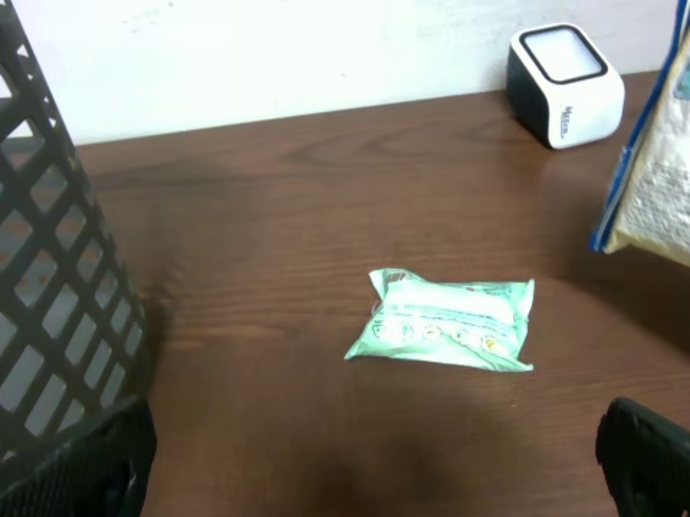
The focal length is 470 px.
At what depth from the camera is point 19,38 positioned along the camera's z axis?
0.664 ft

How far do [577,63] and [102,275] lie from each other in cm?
47.0

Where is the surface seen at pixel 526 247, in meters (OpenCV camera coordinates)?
(0.153, -0.009, 0.384)

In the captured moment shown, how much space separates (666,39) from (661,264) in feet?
1.250

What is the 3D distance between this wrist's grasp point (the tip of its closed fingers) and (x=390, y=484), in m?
0.194

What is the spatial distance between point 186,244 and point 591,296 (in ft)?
1.146

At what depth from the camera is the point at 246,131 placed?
590 mm

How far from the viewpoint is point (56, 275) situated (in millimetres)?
222

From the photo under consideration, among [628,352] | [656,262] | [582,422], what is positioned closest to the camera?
[582,422]

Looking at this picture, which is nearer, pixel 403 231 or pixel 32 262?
pixel 32 262

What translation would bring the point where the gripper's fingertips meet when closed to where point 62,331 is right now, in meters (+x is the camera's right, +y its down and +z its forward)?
(-0.137, 0.000, 0.130)

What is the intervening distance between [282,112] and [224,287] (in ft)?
0.975

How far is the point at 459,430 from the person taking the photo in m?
0.280

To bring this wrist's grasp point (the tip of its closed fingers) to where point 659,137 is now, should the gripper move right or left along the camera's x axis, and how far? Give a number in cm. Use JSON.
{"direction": "right", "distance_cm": 14.9}

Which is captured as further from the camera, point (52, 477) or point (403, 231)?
point (403, 231)

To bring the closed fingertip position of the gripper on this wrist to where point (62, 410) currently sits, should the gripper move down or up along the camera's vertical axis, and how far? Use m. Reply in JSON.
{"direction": "down", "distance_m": 0.038}

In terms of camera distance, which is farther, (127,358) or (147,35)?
(147,35)

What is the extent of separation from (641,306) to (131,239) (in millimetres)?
444

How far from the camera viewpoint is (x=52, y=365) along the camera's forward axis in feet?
0.717

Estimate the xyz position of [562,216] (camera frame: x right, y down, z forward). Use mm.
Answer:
(195, -38, 405)

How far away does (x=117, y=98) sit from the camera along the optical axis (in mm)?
582

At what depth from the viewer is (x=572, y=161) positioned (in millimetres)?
462

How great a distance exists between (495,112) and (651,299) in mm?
306

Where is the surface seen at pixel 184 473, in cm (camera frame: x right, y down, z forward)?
(-9.6, 12.9, 28.5)

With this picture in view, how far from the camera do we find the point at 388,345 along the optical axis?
0.324 m

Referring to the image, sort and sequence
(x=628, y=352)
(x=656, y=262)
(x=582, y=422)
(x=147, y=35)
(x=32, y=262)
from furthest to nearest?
(x=147, y=35) > (x=656, y=262) > (x=628, y=352) > (x=582, y=422) > (x=32, y=262)

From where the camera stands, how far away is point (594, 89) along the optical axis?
44.3 cm
